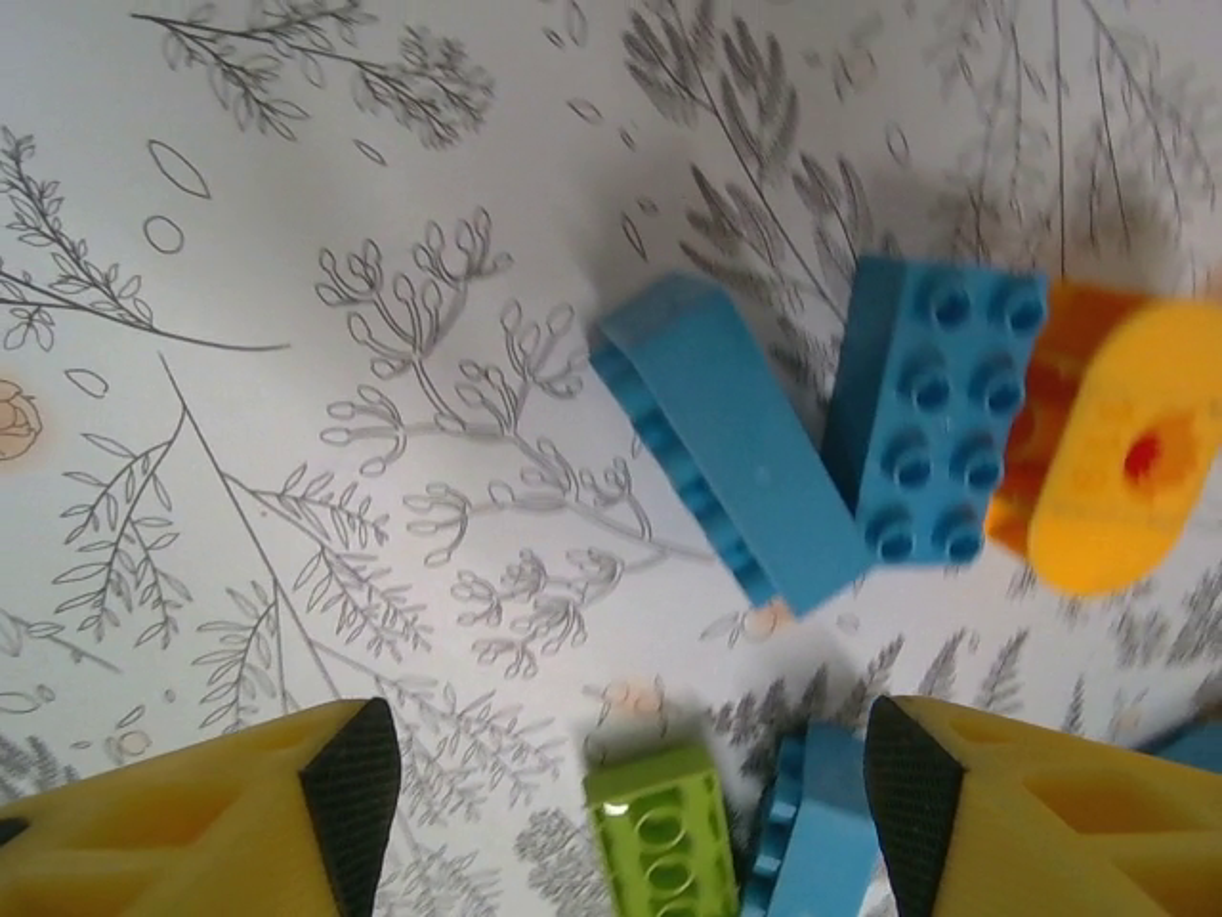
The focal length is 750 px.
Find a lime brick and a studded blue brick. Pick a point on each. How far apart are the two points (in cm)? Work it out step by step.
Lime brick: pixel (659, 839), depth: about 18.0 cm
Studded blue brick: pixel (946, 411), depth: about 14.6 cm
Gap across the image: about 11.6 cm
Depth gap = 18.0 - 14.6 = 3.4 cm
Total distance = sqrt(gap across the image^2 + depth gap^2) = sqrt(11.6^2 + 3.4^2) = 12.1 cm
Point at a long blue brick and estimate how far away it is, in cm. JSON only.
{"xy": [728, 467], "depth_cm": 12.9}
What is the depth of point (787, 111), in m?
0.142
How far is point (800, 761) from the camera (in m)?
0.181
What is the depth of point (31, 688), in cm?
14.9
